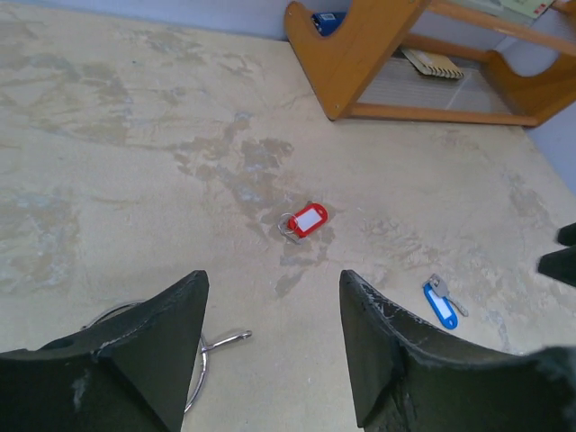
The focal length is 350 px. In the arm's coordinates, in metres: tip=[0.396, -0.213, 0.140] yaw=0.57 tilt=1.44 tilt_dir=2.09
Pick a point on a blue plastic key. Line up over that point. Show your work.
Blue plastic key: pixel (441, 305)
Spot straight below the gripper: (214, 350)
Error right in the image ≈ 0.217 m
Error up in the image ≈ 0.062 m
Image right, in the arm's axes = (cos(yaw), sin(yaw)) = (cos(0.57), sin(0.57)) = (0.842, 0.540)
Image up, in the arm's axes = (-sin(yaw), cos(yaw)) = (-0.540, 0.842)
Move = error right × image right + error up × image up = 0.217 × (0.842, 0.540) + 0.062 × (-0.540, 0.842) = (0.149, 0.169) m
Goal = tip + move = (0.396, -0.213) + (0.149, 0.169) = (0.545, -0.044) m
Distance to move = √(0.149² + 0.169²) = 0.225 m
Lined up before moving (within 0.02 m)? 0.225 ≥ 0.02, so no
